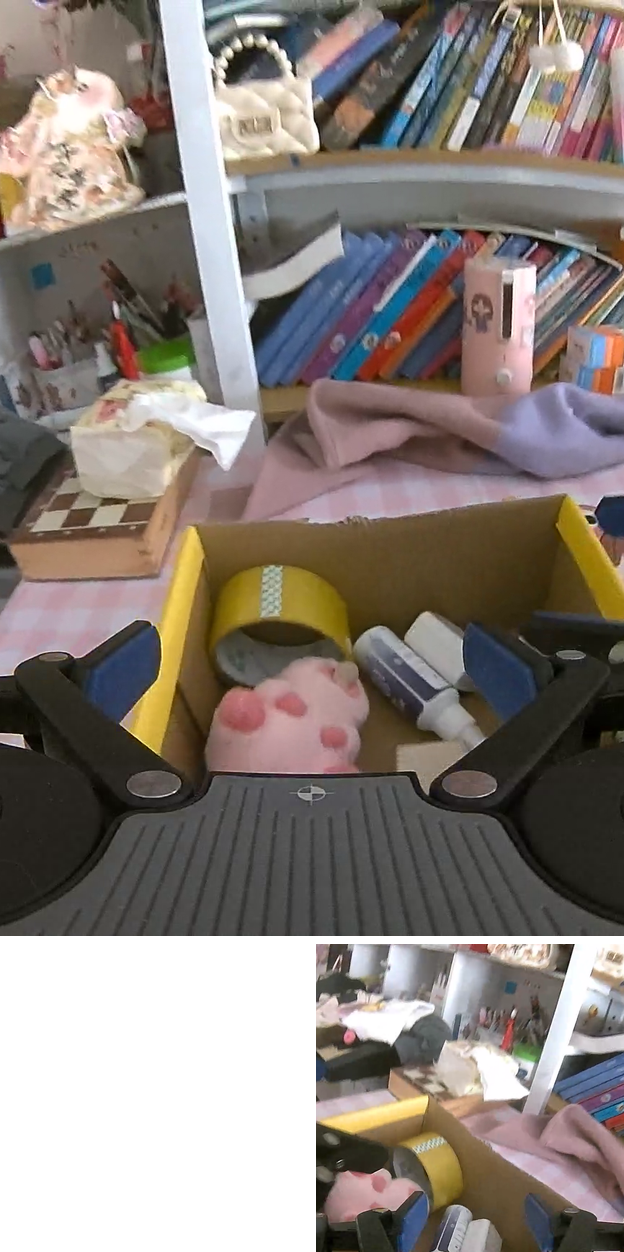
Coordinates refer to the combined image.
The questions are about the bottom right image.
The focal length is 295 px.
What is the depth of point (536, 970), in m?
0.548
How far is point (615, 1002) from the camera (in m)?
0.657
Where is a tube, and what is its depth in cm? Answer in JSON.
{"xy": [451, 1234], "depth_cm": 28.6}
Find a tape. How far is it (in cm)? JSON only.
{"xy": [437, 1167], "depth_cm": 30.7}
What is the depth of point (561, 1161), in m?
0.490
